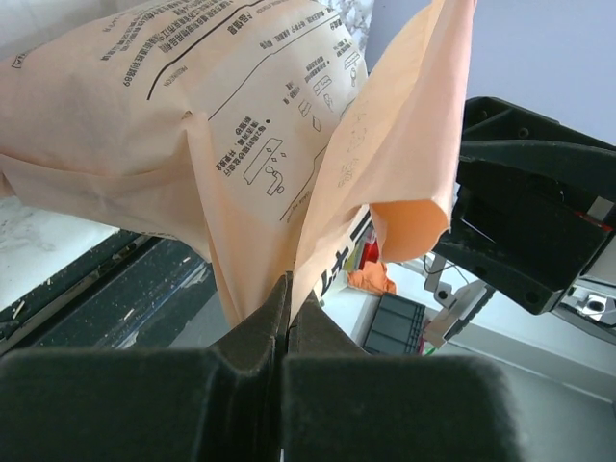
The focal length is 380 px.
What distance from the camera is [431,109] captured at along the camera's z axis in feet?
0.40

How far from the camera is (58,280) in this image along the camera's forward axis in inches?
9.47

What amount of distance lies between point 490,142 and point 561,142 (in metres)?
0.03

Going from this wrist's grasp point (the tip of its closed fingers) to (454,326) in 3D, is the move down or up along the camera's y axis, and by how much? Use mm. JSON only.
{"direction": "down", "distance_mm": 162}

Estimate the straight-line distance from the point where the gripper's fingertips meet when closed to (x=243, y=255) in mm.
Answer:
24

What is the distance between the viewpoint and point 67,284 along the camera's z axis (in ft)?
0.81

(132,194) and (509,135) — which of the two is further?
(509,135)

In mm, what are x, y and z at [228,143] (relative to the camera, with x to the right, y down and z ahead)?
(-35, -39, 159)

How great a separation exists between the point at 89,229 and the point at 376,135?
0.20 metres

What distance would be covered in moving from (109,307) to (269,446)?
253 mm

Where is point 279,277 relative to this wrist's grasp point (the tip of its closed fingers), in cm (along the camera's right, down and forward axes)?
(-0.5, -0.3, -0.7)

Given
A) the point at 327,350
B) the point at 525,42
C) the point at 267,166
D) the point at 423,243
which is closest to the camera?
the point at 327,350

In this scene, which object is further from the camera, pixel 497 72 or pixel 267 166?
pixel 497 72

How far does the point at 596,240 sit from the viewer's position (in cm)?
20.4

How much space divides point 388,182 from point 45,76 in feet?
0.44

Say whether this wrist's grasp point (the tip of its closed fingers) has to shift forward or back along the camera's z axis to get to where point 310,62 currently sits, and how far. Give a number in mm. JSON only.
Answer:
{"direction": "forward", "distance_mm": 62}

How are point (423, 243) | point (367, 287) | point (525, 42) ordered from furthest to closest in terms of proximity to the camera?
point (367, 287) > point (525, 42) > point (423, 243)

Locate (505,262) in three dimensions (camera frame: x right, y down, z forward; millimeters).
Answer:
(120, 16, 229)

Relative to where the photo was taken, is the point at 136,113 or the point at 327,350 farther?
the point at 136,113

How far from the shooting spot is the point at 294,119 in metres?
0.19

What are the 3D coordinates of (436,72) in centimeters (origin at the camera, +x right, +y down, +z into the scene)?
(4.3, -5.5, 12.7)

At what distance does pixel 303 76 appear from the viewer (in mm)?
204

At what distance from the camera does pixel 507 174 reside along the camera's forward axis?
23.6 cm

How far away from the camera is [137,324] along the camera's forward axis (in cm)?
31.5

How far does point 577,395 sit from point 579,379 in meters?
0.10

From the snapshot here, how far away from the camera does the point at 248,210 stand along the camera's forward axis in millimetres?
158

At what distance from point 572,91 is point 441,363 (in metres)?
0.82
